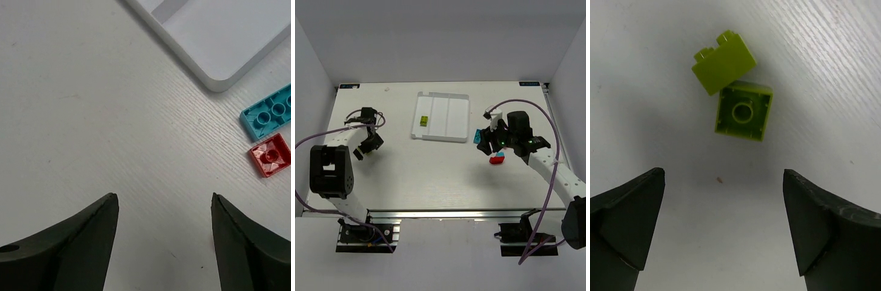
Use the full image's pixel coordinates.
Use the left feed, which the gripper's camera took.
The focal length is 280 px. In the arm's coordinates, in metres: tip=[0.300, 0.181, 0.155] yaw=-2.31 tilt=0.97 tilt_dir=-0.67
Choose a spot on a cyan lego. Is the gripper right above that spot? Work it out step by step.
Cyan lego: pixel (279, 110)
Spot straight below the gripper: (183, 197)
Offset right in the image: about 0.095 m
Offset up in the image: about 0.085 m
Image right, in the arm's axes = (cos(yaw), sin(yaw)) = (cos(-2.31), sin(-2.31)) = (-0.674, -0.739)
Image up, in the arm's axes = (-sin(yaw), cos(yaw)) = (0.739, -0.674)
Move = offset right * image right + offset up * image up = 0.095 * (-0.674, -0.739) + 0.085 * (0.739, -0.674) = (-0.001, -0.127) m
Target = tip + move = (0.300, 0.181) + (-0.001, -0.127) = (0.299, 0.054) m
Length of the move = sqrt((-0.001)^2 + (-0.127)^2) = 0.127 m
Lined up (within 0.02 m)? 0.127 >= 0.02, so no
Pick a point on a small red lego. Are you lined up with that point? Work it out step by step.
Small red lego: pixel (272, 154)
Spot straight below the gripper: (183, 197)
Offset right in the image: about 0.088 m
Offset up in the image: about 0.043 m
Image right, in the arm's axes = (cos(yaw), sin(yaw)) = (cos(-2.31), sin(-2.31)) = (-0.674, -0.739)
Image up, in the arm's axes = (-sin(yaw), cos(yaw)) = (0.739, -0.674)
Move = offset right * image right + offset up * image up = 0.088 * (-0.674, -0.739) + 0.043 * (0.739, -0.674) = (-0.028, -0.094) m
Target = tip + move = (0.300, 0.181) + (-0.028, -0.094) = (0.272, 0.087) m
Length of the move = sqrt((-0.028)^2 + (-0.094)^2) = 0.098 m
Lined up (within 0.02 m)? 0.098 >= 0.02, so no
